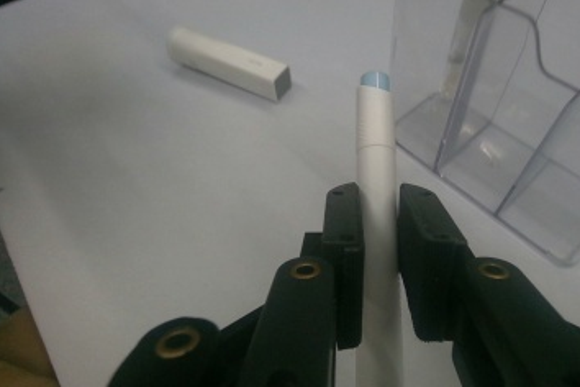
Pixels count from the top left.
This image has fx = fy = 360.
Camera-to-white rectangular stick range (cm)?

23.2 cm

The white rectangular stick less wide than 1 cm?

no

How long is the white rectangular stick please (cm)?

9.1 cm

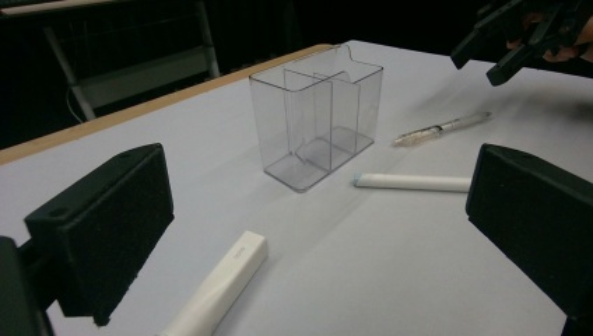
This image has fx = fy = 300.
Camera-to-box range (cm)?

25.7 cm

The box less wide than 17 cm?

yes

